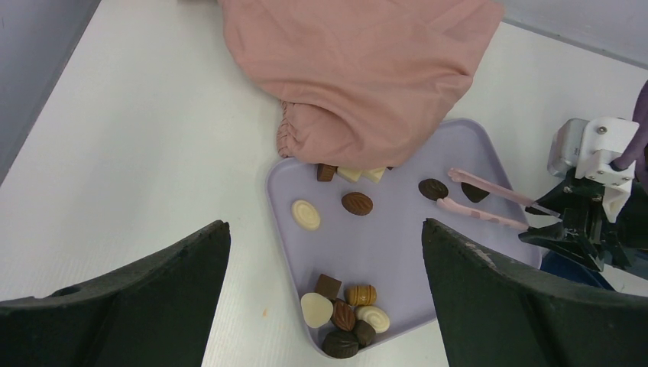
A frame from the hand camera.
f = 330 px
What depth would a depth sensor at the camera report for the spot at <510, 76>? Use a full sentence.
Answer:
The distance from the camera to the spot at <510, 76> is 0.503 m.
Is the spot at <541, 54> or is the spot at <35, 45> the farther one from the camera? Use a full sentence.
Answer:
Depth comparison of the spot at <541, 54> and the spot at <35, 45>: the farther is the spot at <541, 54>.
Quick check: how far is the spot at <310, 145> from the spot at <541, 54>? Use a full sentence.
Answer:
distance from the spot at <310, 145> to the spot at <541, 54> is roughly 0.442 m
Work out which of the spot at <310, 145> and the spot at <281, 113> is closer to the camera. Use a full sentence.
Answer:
Of the spot at <310, 145> and the spot at <281, 113>, nearest the camera position is the spot at <310, 145>.
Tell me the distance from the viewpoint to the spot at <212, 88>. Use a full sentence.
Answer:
Relative to the camera, the spot at <212, 88> sits at a depth of 0.400 m.
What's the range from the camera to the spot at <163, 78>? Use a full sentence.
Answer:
From the viewpoint of this photo, the spot at <163, 78> is 0.391 m away.
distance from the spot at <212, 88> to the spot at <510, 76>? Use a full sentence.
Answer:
Measured in 3D, the distance from the spot at <212, 88> to the spot at <510, 76> is 0.436 m.
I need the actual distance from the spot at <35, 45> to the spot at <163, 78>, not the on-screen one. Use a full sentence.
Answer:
A string stretched from the spot at <35, 45> to the spot at <163, 78> would measure 0.132 m.
